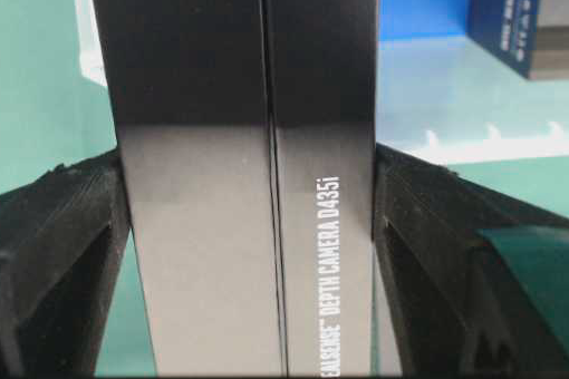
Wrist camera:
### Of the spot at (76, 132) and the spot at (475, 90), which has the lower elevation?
the spot at (76, 132)

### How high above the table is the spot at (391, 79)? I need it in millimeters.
59 mm

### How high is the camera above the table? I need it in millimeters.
442 mm

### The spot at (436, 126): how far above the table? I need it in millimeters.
122 mm

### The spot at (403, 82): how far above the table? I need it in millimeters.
65 mm

